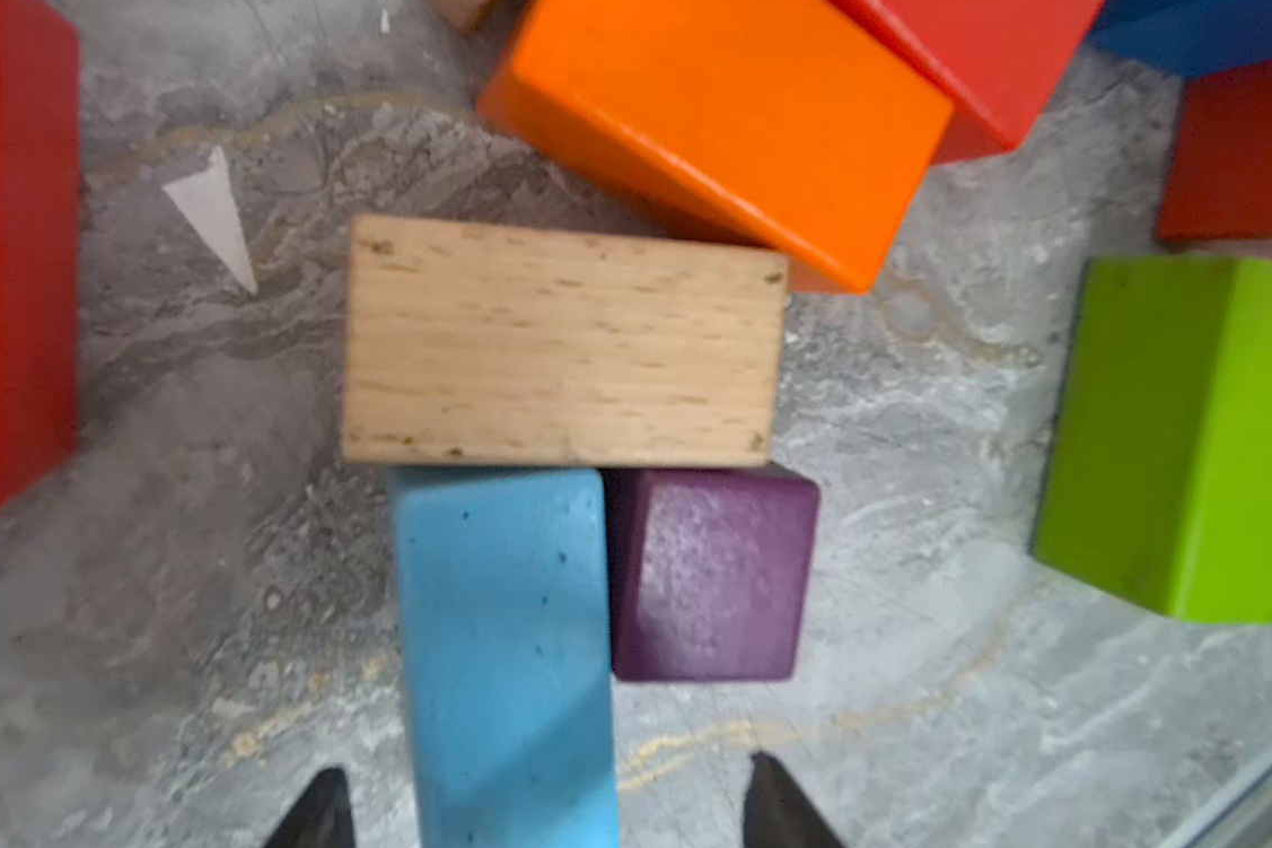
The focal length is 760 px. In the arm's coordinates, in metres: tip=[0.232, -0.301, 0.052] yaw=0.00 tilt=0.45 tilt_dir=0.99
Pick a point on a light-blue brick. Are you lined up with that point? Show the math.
Light-blue brick: pixel (502, 678)
Spot straight below the gripper: (532, 750)
Error right in the image ≈ -0.004 m
Error up in the image ≈ 0.011 m
Image right, in the arm's axes = (cos(yaw), sin(yaw)) = (cos(0.00), sin(0.00)) = (1.000, 0.000)
Image up, in the arm's axes = (-sin(yaw), cos(yaw)) = (0.000, 1.000)
Move = error right · image right + error up · image up = -0.004 · (1.000, 0.000) + 0.011 · (0.000, 1.000) = (-0.004, 0.011) m
New position = tip + move = (0.232, -0.301) + (-0.004, 0.011) = (0.228, -0.290) m
Distance to move = √((-0.004)² + 0.011²) = 0.012 m
Lined up (within 0.02 m)? 0.012 < 0.02, so yes
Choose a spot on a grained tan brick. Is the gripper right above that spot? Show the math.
Grained tan brick: pixel (564, 343)
Spot straight below the gripper: (532, 750)
Error right in the image ≈ 0.004 m
Error up in the image ≈ 0.052 m
Image right, in the arm's axes = (cos(yaw), sin(yaw)) = (cos(0.00), sin(0.00)) = (1.000, 0.000)
Image up, in the arm's axes = (-sin(yaw), cos(yaw)) = (0.000, 1.000)
Move = error right · image right + error up · image up = 0.004 · (1.000, 0.000) + 0.052 · (0.000, 1.000) = (0.004, 0.052) m
New position = tip + move = (0.232, -0.301) + (0.004, 0.052) = (0.236, -0.249) m
Distance to move = √(0.004² + 0.052²) = 0.052 m
Lined up (within 0.02 m)? 0.052 ≥ 0.02, so no
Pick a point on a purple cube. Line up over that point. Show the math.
Purple cube: pixel (708, 573)
Spot straight below the gripper: (532, 750)
Error right in the image ≈ 0.025 m
Error up in the image ≈ 0.022 m
Image right, in the arm's axes = (cos(yaw), sin(yaw)) = (cos(0.00), sin(0.00)) = (1.000, 0.000)
Image up, in the arm's axes = (-sin(yaw), cos(yaw)) = (0.000, 1.000)
Move = error right · image right + error up · image up = 0.025 · (1.000, 0.000) + 0.022 · (0.000, 1.000) = (0.025, 0.022) m
New position = tip + move = (0.232, -0.301) + (0.025, 0.022) = (0.257, -0.279) m
Distance to move = √(0.025² + 0.022²) = 0.033 m
Already lined up (within 0.02 m)? 0.033 ≥ 0.02, so no
